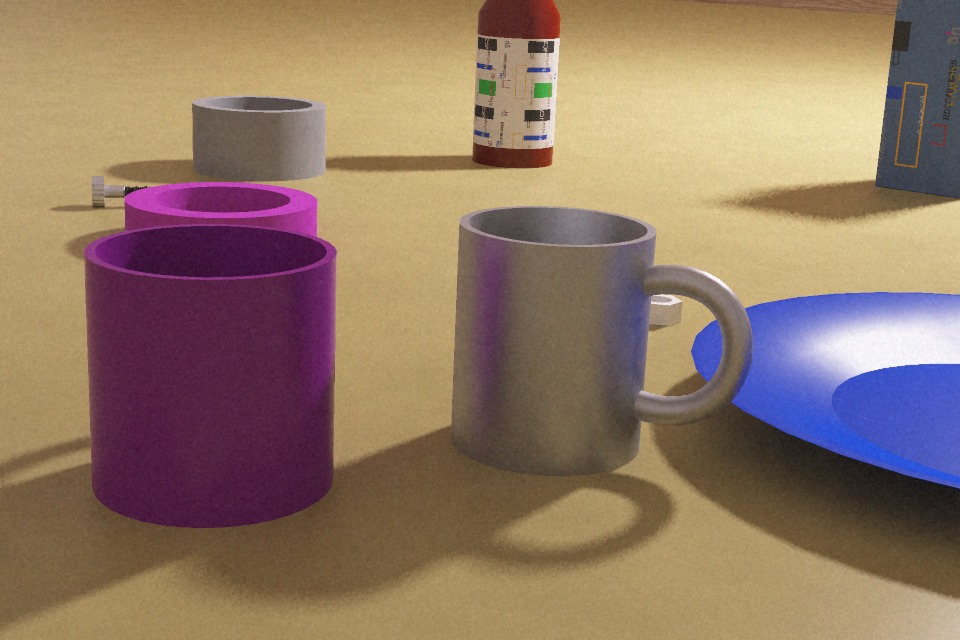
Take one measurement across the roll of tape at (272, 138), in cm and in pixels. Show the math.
True size ≈ 9.2 cm
Edges: (193, 138), (325, 138)
Size in pixels = 325 - 193 = 132 px
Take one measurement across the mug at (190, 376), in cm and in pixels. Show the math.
True size ≈ 7.3 cm
Edges: (88, 376), (334, 376)
Size in pixels = 334 - 88 = 246 px
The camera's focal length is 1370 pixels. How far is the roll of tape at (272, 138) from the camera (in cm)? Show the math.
Distance from the camera = focal length × true size / size in pixels = 1370 × 9.2 / 132 = 95.5 cm
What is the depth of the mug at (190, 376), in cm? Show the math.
Distance from the camera = focal length × true size / size in pixels = 1370 × 7.3 / 246 = 40.7 cm
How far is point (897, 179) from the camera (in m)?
1.04
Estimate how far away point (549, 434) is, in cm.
45.2
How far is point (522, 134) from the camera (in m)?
1.05
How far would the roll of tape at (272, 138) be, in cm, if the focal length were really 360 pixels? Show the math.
Distance from the camera = focal length × true size / size in pixels = 360 × 9.2 / 132 = 25.1 cm
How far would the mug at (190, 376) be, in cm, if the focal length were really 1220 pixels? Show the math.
Distance from the camera = focal length × true size / size in pixels = 1220 × 7.3 / 246 = 36.2 cm
